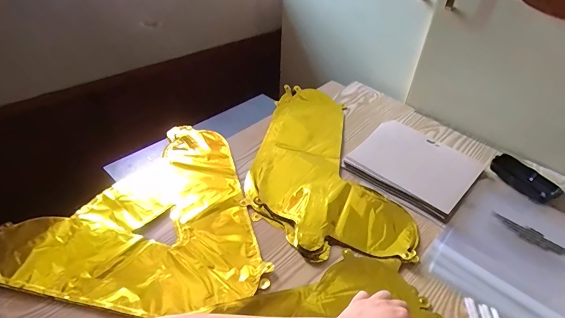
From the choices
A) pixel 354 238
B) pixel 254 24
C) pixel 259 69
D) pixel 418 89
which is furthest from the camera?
pixel 254 24

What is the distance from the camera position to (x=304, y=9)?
1208 mm

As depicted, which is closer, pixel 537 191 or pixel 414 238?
pixel 414 238

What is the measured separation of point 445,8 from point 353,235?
0.49m

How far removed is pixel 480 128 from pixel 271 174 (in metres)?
0.55

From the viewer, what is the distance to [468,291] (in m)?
0.46

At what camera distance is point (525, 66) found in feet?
2.34

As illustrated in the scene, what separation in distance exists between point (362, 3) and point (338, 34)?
0.441 feet

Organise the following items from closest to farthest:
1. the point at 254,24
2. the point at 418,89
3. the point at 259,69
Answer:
the point at 418,89 → the point at 259,69 → the point at 254,24

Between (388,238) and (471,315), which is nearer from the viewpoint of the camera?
(471,315)

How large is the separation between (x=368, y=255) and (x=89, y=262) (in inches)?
15.06

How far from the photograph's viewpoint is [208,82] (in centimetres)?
101.5

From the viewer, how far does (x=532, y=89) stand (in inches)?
28.81

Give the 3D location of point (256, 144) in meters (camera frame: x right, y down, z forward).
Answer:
(-0.052, -0.028, 0.679)

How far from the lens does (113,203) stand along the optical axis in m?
0.54

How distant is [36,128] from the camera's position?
2.859 ft

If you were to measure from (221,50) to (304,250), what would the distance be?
0.78m

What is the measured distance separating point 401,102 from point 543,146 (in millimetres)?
313

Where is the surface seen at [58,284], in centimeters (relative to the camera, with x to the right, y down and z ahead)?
(-28.2, 15.8, 43.7)

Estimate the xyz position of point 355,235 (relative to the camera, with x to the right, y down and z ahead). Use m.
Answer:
(0.108, 0.114, 0.513)

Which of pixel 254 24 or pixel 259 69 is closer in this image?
pixel 259 69

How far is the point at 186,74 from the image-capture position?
989 mm

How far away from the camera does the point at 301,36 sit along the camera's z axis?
50.70 inches
